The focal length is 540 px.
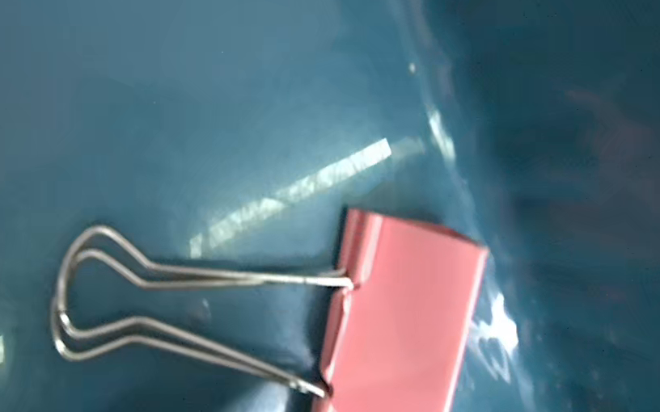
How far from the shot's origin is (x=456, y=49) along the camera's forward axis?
112 millimetres

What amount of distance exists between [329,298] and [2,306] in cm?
5.9

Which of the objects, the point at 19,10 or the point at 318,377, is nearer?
the point at 19,10

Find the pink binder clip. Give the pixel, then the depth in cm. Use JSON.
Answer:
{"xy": [396, 351], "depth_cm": 10.9}

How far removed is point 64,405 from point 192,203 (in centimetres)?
4.1

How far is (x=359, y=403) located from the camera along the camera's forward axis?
0.364 ft

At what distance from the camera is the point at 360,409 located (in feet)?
0.364

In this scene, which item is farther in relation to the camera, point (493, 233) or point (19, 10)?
point (493, 233)

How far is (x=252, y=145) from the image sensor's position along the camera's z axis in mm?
104

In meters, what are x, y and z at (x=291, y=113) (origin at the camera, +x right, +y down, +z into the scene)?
(-0.008, -0.017, 0.105)

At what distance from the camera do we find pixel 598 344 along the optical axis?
4.78 inches

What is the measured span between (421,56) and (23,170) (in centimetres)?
7.8

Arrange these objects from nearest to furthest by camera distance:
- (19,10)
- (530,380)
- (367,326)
1. (19,10)
2. (367,326)
3. (530,380)

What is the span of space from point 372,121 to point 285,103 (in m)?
0.019

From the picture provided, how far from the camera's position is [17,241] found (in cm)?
9.4

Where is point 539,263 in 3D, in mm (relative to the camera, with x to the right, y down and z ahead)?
(47, 12, 125)

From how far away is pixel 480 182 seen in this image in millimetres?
123

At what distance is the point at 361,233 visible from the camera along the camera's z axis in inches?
4.25
